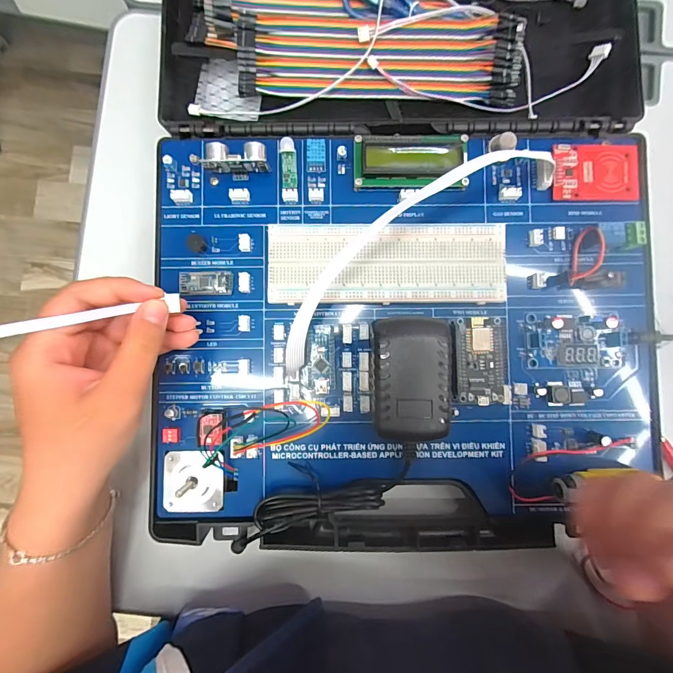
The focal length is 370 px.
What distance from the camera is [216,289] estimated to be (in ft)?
0.850

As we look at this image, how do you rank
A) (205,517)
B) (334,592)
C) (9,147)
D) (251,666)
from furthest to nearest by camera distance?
(9,147)
(334,592)
(205,517)
(251,666)

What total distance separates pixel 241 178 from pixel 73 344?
0.154m

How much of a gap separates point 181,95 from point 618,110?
1.099 ft

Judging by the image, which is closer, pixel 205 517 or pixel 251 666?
pixel 251 666

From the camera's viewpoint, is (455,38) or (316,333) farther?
(455,38)

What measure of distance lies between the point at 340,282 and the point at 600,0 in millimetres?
300

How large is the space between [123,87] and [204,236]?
0.176 metres

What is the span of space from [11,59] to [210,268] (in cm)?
114.0

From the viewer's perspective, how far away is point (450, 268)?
25.5 centimetres

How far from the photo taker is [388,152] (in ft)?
0.830

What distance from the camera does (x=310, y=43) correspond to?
0.282 meters

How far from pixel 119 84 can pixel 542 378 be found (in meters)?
0.416

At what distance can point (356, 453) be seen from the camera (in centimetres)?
25.9

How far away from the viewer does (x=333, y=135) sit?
264 mm

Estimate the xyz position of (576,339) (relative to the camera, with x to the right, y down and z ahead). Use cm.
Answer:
(16.9, 0.2, 25.8)

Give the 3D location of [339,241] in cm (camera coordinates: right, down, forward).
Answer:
(0.2, -6.6, 25.5)

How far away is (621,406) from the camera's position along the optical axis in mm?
256

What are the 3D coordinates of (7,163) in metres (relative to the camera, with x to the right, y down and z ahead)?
(-0.817, -0.429, 0.909)

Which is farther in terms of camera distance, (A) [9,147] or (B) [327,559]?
(A) [9,147]

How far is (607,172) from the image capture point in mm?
263

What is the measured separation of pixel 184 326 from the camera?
0.769ft

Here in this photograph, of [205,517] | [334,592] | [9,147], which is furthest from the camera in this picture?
[9,147]
